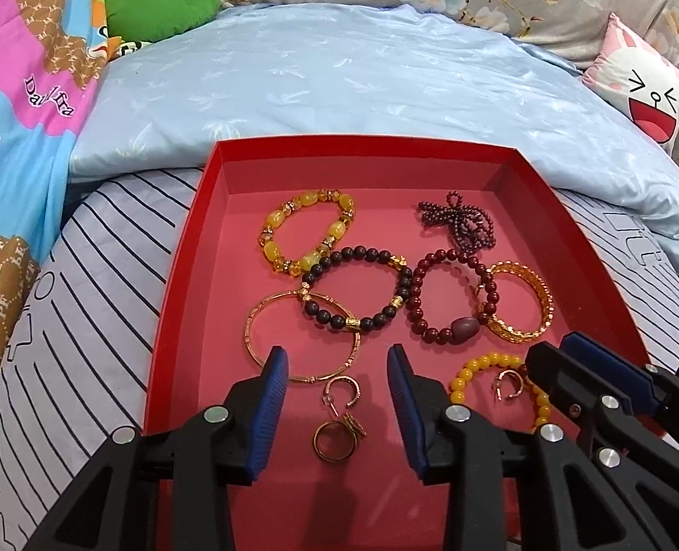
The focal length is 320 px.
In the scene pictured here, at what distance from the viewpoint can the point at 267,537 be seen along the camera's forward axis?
0.343 ft

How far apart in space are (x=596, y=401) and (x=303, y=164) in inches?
8.71

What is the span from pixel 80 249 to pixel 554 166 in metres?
0.430

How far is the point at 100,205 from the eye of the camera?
22.3 cm

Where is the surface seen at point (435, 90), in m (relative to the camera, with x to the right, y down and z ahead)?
(0.114, -0.218, 0.322)

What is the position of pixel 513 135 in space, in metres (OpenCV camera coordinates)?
(0.177, -0.141, 0.270)

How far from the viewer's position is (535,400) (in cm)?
14.7

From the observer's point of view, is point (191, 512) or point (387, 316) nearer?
point (191, 512)

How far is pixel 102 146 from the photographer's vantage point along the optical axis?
0.220m

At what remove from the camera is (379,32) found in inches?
20.65

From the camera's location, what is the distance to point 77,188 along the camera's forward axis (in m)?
0.232

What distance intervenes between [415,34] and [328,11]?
0.262 metres

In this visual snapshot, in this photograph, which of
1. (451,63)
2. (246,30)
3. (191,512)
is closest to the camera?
(191,512)

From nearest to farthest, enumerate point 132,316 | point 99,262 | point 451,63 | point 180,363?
point 180,363 → point 132,316 → point 99,262 → point 451,63

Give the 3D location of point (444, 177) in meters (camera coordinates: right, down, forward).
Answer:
(0.085, -0.079, 0.243)

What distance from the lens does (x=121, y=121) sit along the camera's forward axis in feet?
0.792

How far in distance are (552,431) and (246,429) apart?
8.1cm

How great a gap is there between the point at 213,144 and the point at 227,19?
682 millimetres

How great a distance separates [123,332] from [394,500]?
0.174 m

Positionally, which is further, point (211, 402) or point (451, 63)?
point (451, 63)

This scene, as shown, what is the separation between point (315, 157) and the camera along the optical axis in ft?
0.718

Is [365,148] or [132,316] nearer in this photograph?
[132,316]

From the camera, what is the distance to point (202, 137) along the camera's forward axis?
22.6 centimetres
